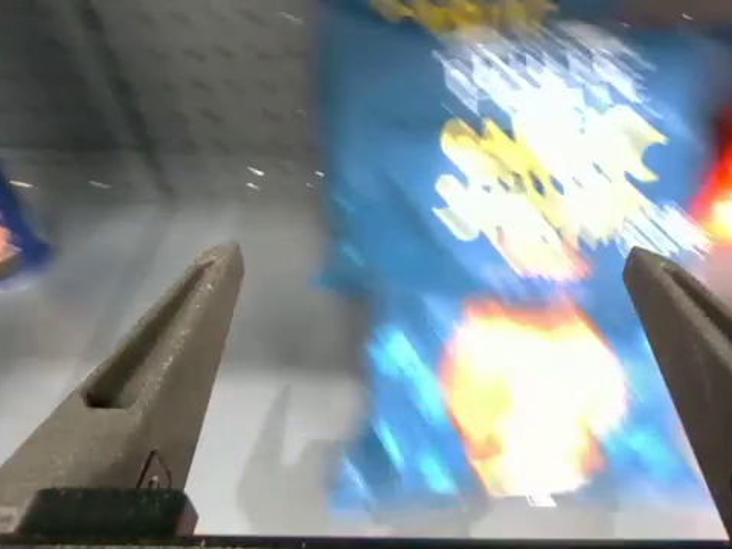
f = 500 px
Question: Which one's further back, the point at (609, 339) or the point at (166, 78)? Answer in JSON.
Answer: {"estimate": "point at (166, 78)"}

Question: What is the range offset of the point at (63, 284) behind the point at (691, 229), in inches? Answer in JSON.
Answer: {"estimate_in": 7.3}

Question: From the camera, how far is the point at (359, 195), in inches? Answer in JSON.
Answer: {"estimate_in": 9.8}

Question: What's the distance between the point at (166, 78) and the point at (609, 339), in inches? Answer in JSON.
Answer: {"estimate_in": 13.9}

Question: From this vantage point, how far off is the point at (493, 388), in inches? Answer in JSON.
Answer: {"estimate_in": 9.8}

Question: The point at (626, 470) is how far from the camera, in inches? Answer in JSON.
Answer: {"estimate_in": 11.1}

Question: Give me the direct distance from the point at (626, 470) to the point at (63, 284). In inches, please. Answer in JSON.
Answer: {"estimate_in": 17.5}

